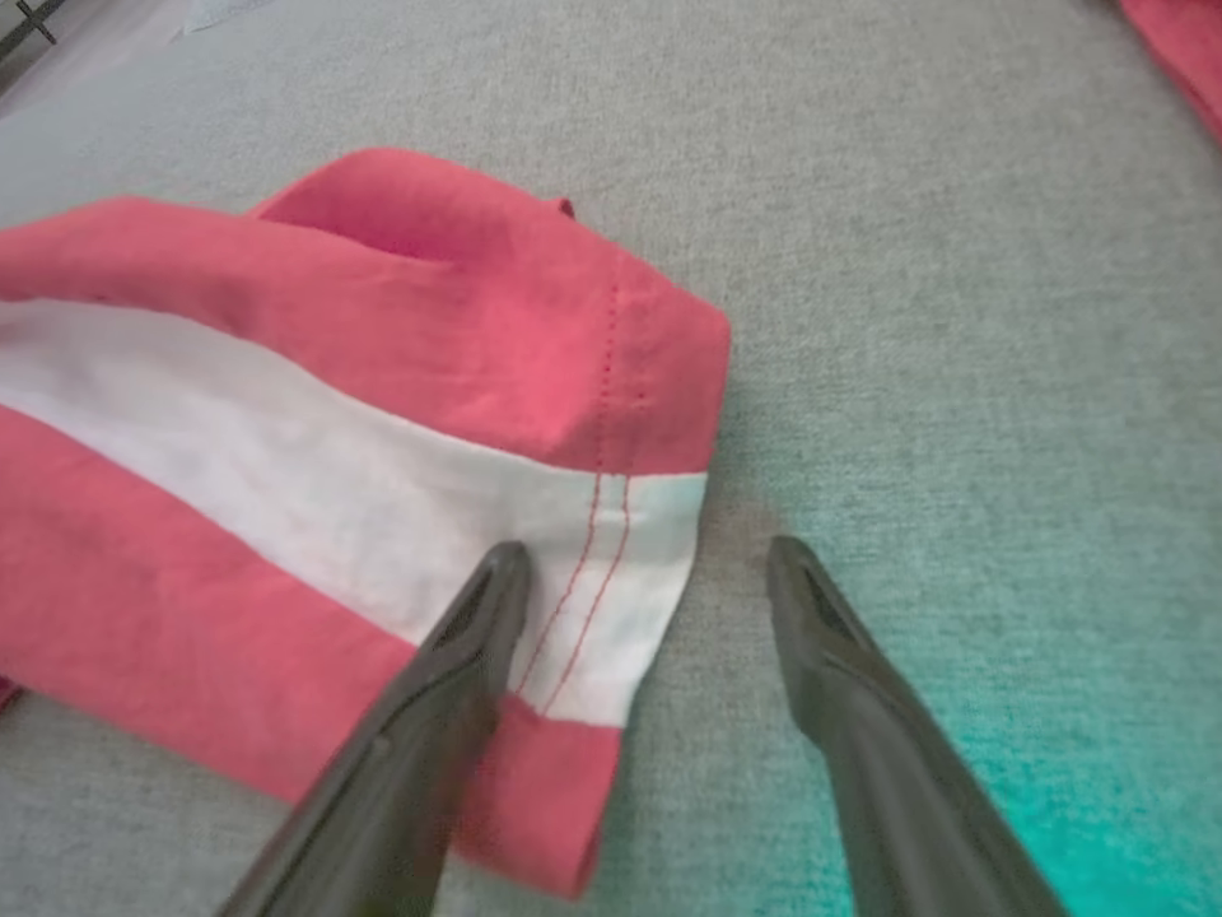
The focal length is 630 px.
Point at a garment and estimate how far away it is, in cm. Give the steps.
Location: (199, 424)
Endpoints: (255, 786), (279, 195)
Apparent span = sqrt((279 - 255)^2 + (786 - 195)^2) = 591 px
Real span: about 10.3 cm
Depth = focal length * real span / apparent span = 630 * 10.3 / 591 = 11.0 cm
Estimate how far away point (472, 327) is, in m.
0.11
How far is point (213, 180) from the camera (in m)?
0.18
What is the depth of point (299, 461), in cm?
10.7
